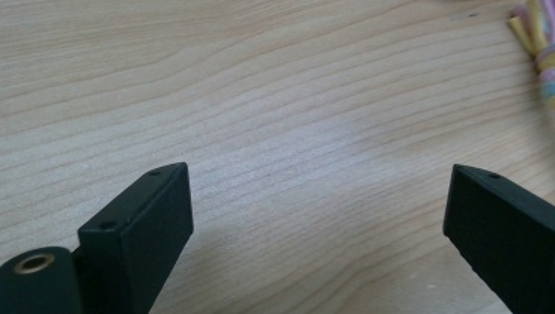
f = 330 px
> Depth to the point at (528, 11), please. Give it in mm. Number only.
165
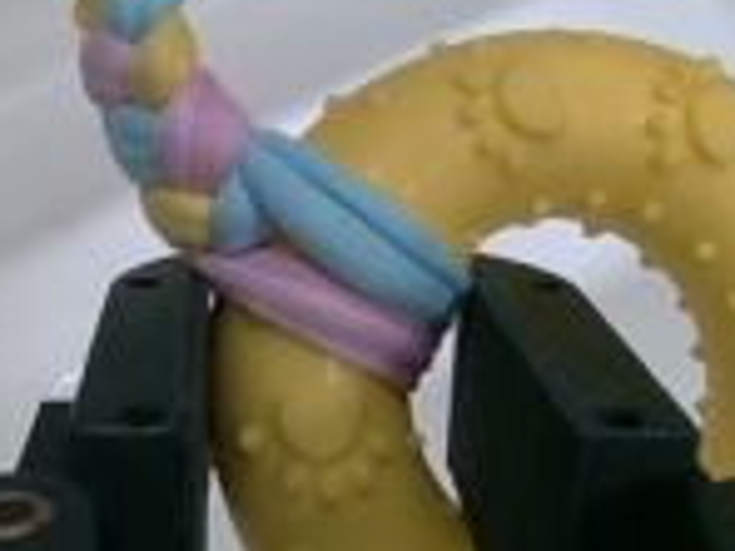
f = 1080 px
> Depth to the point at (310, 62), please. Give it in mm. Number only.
266
